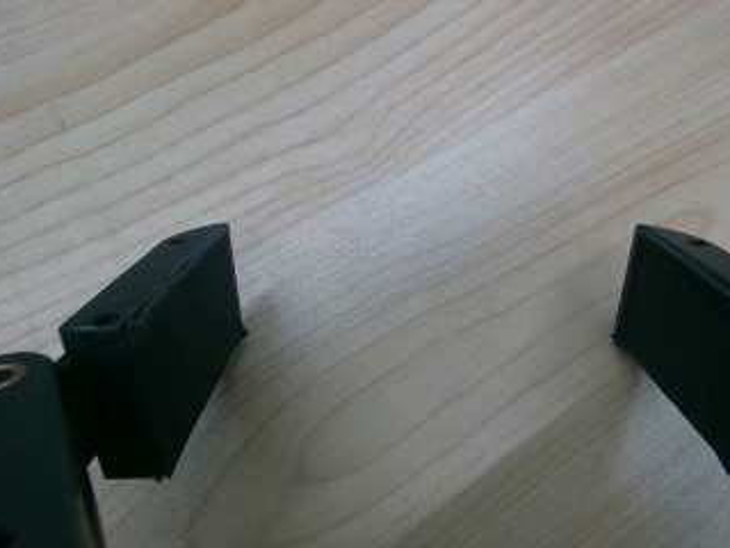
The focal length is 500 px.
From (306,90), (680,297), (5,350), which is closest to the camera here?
(680,297)

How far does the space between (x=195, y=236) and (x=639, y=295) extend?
78mm

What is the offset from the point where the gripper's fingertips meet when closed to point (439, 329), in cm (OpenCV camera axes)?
(0.3, 1.6, -0.6)

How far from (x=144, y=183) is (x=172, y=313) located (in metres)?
0.061

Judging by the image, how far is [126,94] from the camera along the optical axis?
13.1 centimetres

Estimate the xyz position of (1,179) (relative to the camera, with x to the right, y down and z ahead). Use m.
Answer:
(-0.086, -0.022, 0.122)

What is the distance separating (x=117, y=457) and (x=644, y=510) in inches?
3.43

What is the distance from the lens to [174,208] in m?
0.116

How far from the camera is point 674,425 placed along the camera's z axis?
91 mm

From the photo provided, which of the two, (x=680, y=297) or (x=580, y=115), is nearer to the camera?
(x=680, y=297)

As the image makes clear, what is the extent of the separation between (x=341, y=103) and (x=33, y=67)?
0.083 metres

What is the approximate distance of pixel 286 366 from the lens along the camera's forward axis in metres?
0.100

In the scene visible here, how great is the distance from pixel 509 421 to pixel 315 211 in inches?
2.41

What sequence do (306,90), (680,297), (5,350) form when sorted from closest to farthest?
(680,297)
(5,350)
(306,90)

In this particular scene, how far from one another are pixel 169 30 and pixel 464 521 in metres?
0.142

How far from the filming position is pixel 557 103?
4.84 inches

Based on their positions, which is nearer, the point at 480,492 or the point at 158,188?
the point at 480,492

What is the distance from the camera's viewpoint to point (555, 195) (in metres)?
0.112

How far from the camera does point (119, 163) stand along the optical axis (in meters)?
0.122

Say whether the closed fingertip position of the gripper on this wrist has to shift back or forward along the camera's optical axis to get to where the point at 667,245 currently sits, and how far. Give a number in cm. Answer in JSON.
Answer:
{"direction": "back", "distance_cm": 3.0}

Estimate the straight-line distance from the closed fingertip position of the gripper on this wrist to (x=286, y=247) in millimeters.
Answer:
30

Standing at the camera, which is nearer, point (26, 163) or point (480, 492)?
point (480, 492)

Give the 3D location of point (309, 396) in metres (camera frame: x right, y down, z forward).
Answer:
(-0.011, 0.024, 0.098)

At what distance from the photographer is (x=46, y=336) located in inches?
4.17

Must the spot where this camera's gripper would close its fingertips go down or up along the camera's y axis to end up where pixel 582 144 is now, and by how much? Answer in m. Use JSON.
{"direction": "up", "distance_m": 0.027}

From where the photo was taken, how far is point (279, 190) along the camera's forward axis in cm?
11.7

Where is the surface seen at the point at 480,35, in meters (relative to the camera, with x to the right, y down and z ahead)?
(0.032, -0.065, 0.134)
